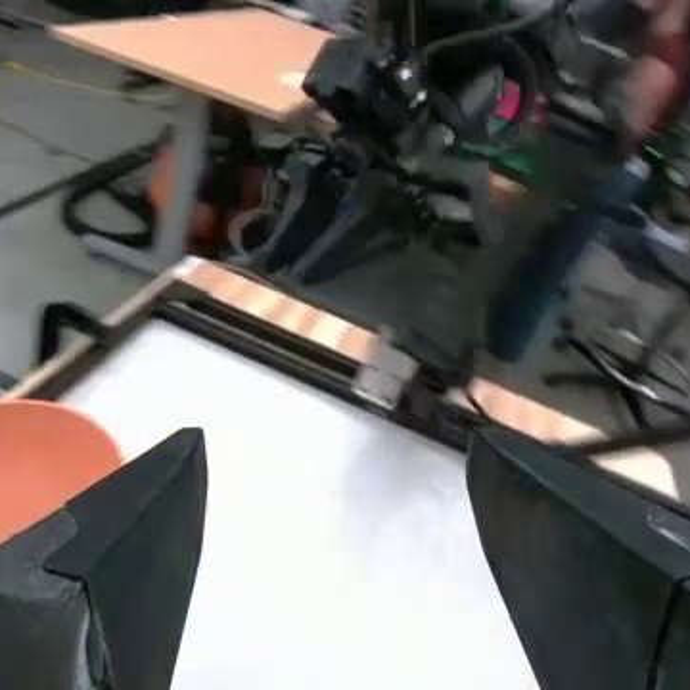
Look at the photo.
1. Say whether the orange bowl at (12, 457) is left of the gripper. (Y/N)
Y
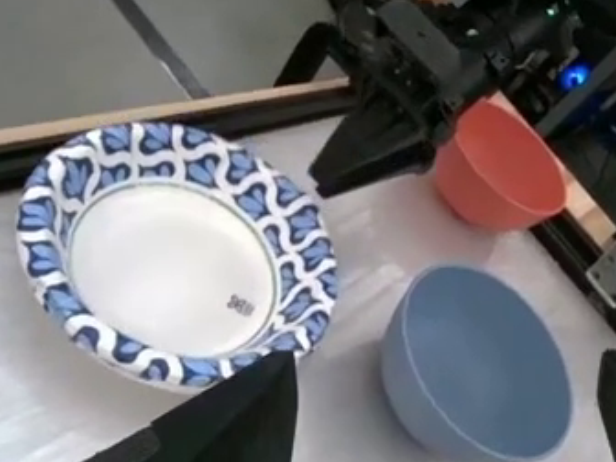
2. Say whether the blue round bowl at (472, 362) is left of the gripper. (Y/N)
N
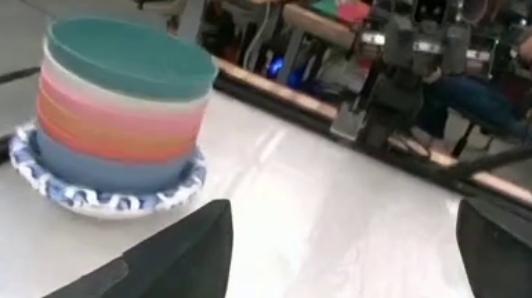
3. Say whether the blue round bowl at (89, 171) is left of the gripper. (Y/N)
Y
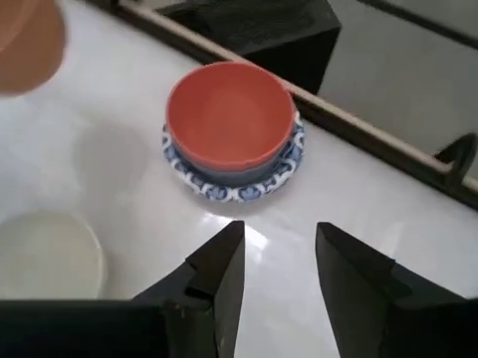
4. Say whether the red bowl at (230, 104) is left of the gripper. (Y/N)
Y
